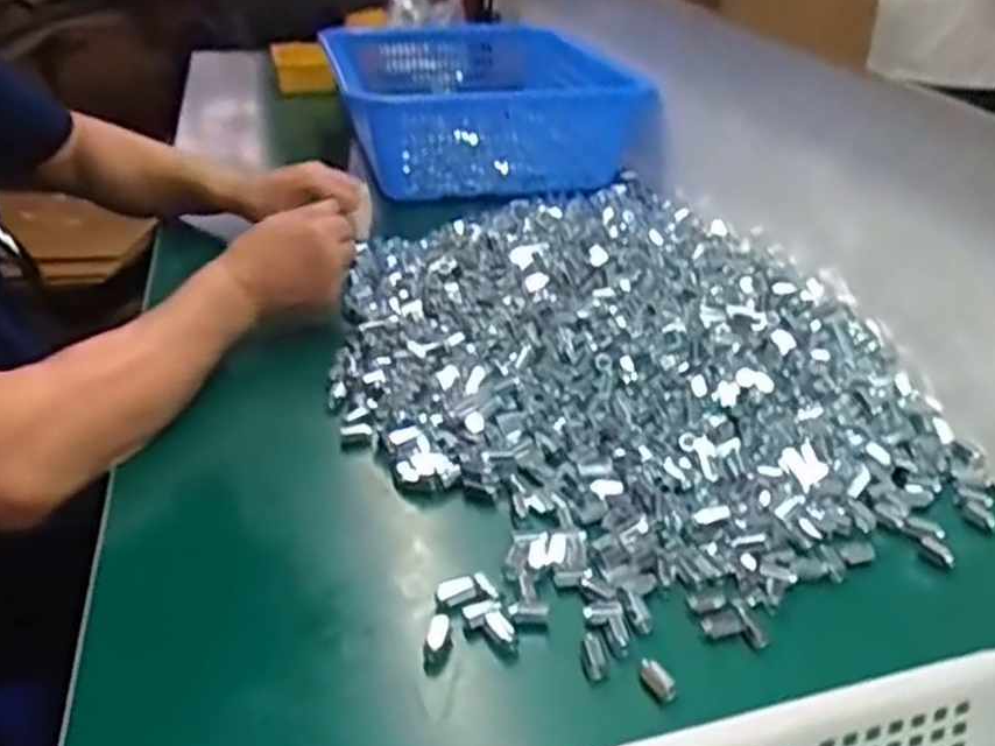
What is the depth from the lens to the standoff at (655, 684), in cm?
47.9
